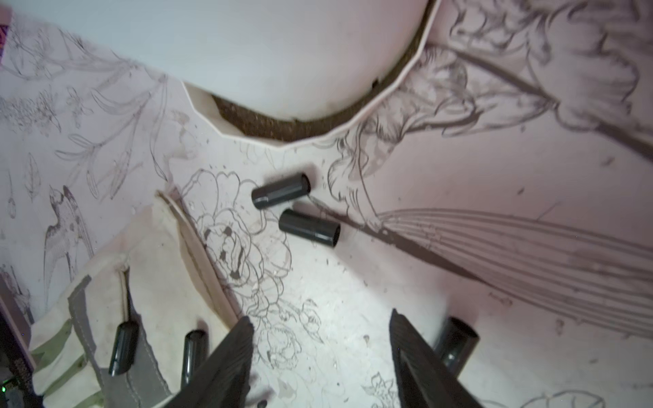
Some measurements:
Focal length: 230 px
Give me the range from the camera to the surface at column 450, row 337.
A: 18 centimetres
B: 11 centimetres
B
Give me the range from the camera to the surface at column 549, row 309.
A: 5 centimetres
B: 10 centimetres
C: 21 centimetres
D: 2 centimetres
B
Give me the range from the camera to the surface at column 395, row 320.
A: 9 centimetres
B: 6 centimetres
C: 3 centimetres
A
Give me the range from the camera to the surface at column 534, row 264.
A: 10 centimetres
B: 5 centimetres
A
